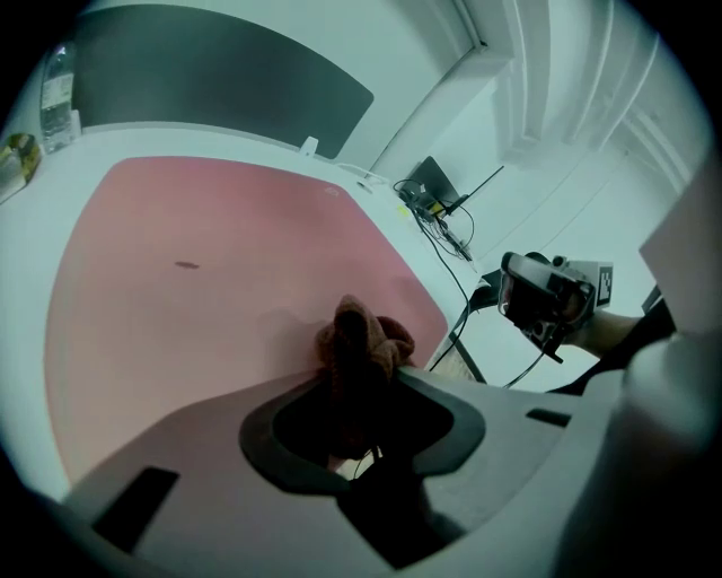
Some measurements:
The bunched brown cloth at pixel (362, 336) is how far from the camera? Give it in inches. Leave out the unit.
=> 3.5
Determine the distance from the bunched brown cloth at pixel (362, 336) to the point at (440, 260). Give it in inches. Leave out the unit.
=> 20.0
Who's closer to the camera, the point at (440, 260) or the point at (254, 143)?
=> point at (254, 143)
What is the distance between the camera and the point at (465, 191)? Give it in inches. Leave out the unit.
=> 48.3
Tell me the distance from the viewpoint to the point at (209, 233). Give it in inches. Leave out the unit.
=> 4.9
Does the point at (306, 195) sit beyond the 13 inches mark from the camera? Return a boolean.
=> False
